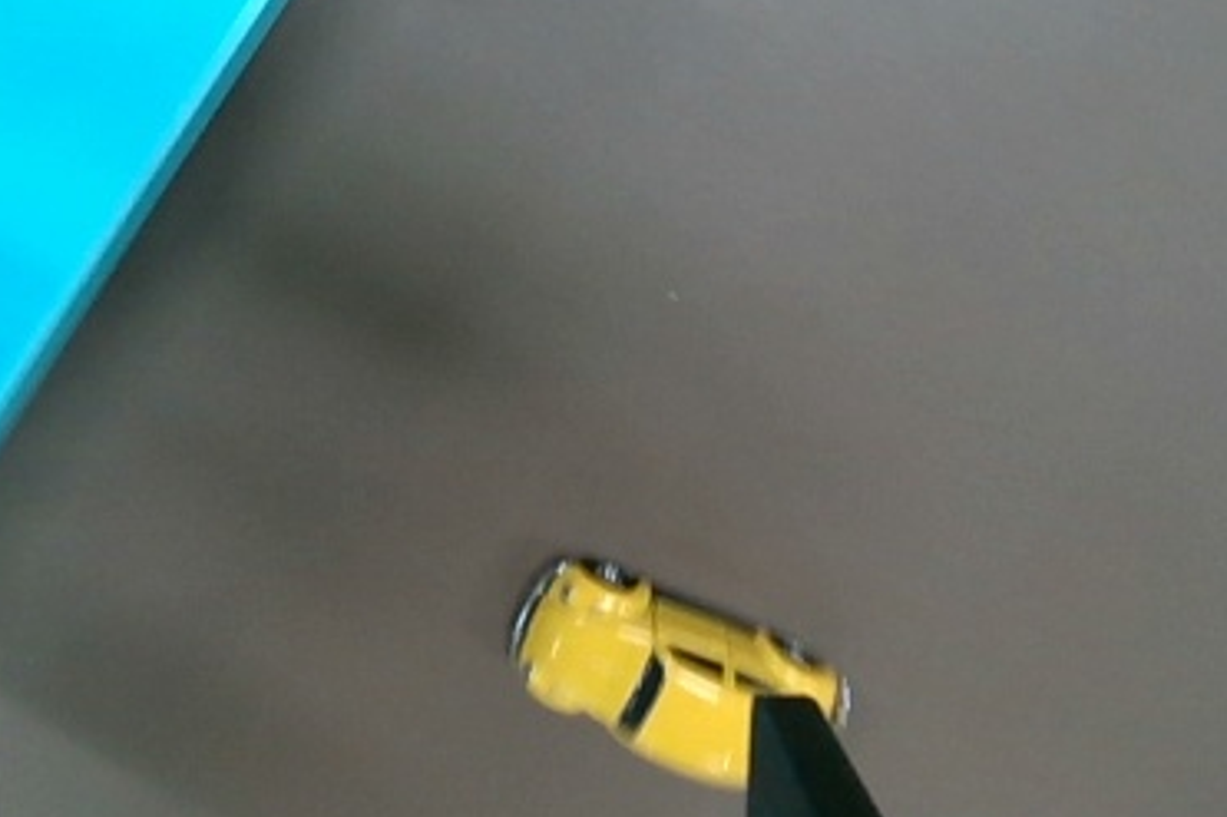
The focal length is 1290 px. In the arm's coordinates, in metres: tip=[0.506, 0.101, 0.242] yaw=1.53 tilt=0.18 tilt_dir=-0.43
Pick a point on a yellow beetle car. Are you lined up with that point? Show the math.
Yellow beetle car: pixel (656, 666)
Going straight down, the gripper lands at: (476, 238)
Offset right in the image ~ 0.056 m
Offset up in the image ~ -0.130 m
Image right, in the arm's axes = (cos(yaw), sin(yaw)) = (cos(1.53), sin(1.53)) = (0.041, 0.999)
Image up, in the arm's axes = (-sin(yaw), cos(yaw)) = (-0.999, 0.041)
Move = offset right * image right + offset up * image up = 0.056 * (0.041, 0.999) + (-0.130) * (-0.999, 0.041) = (0.132, 0.051) m
New position = tip + move = (0.506, 0.101) + (0.132, 0.051) = (0.638, 0.152) m
Distance to move = sqrt(0.132**2 + 0.051**2) = 0.142 m
Lined up (within 0.02 m)? 0.142 >= 0.02, so no
